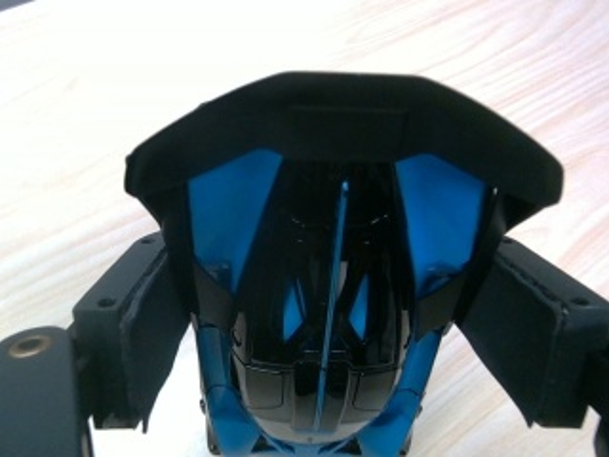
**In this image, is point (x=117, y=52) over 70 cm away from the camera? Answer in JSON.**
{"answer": false}

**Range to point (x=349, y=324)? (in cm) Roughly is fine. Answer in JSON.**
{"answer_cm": 8}

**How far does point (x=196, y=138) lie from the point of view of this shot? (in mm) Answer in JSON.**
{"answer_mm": 61}

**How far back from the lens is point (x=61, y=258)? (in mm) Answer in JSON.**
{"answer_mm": 208}

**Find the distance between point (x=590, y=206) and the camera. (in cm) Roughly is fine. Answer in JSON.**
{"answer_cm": 24}

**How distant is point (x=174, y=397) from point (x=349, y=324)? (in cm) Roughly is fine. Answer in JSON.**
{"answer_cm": 13}

